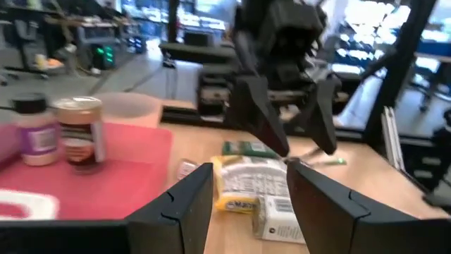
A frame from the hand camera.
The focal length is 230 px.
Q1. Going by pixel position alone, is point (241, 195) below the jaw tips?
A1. yes

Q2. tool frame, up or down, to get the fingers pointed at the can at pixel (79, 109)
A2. down

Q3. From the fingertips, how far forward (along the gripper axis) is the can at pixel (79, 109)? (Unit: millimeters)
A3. 215

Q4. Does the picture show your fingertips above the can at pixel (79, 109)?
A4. no

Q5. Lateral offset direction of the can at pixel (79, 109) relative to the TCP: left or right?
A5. left

